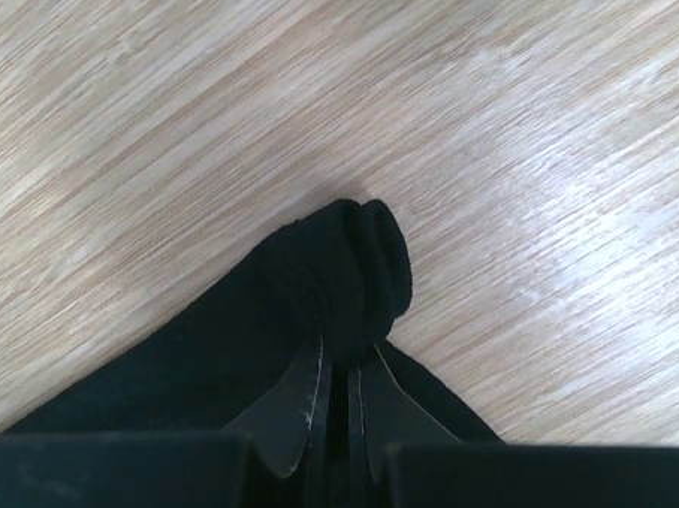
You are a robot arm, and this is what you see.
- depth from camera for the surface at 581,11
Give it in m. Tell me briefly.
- About 0.14 meters from the camera.
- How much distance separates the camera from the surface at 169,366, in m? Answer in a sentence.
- The depth is 0.16 meters.
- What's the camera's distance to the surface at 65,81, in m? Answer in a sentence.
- It's 0.15 meters away.
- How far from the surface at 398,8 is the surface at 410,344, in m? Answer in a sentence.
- It comes to 0.08 meters.
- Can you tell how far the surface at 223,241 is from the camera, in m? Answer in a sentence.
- It's roughly 0.15 meters from the lens.
